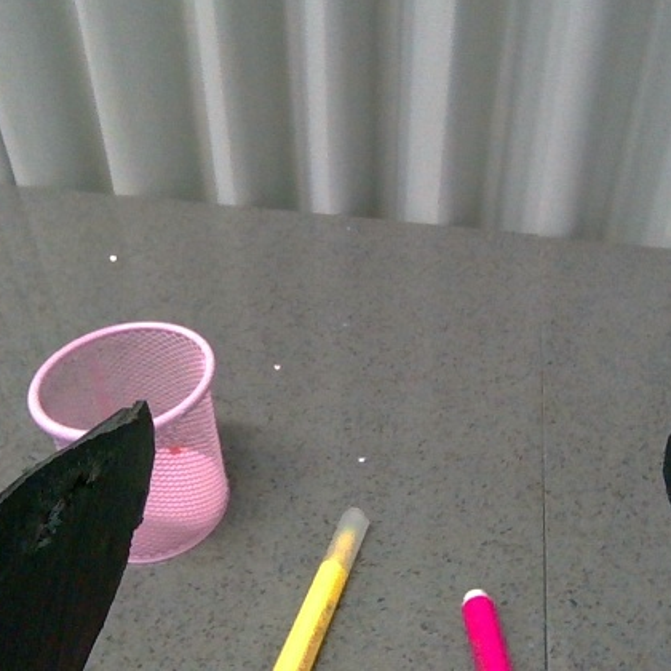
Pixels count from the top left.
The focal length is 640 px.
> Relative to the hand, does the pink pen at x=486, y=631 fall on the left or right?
Should be right.
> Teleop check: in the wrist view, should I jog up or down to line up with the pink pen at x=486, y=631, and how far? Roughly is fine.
Target offset 0.21m down.
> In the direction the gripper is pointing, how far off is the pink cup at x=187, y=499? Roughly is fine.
0.15m ahead.
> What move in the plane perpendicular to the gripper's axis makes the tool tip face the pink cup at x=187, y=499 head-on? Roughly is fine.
Move 0.10m to the left and 0.19m down.
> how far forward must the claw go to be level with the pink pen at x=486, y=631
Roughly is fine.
0.10m ahead.
